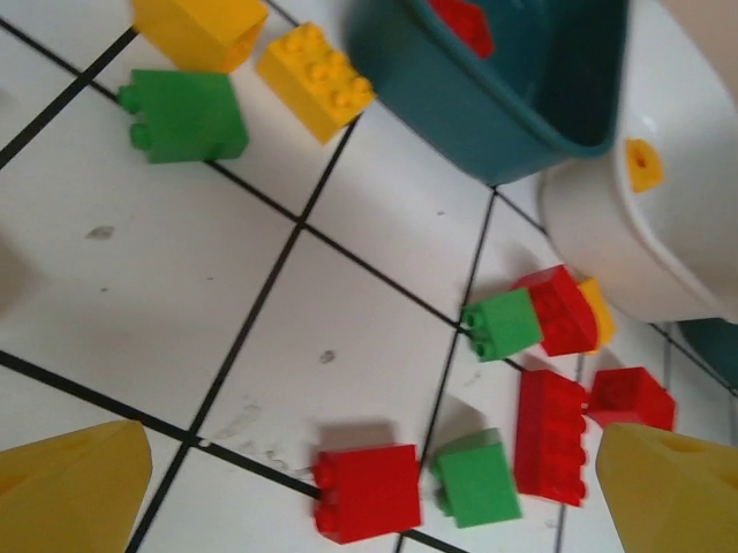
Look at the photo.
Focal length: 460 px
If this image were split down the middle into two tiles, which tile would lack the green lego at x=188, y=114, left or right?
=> right
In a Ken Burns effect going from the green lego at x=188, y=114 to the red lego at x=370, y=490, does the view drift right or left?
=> right
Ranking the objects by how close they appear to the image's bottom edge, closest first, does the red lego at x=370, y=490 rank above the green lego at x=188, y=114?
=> yes
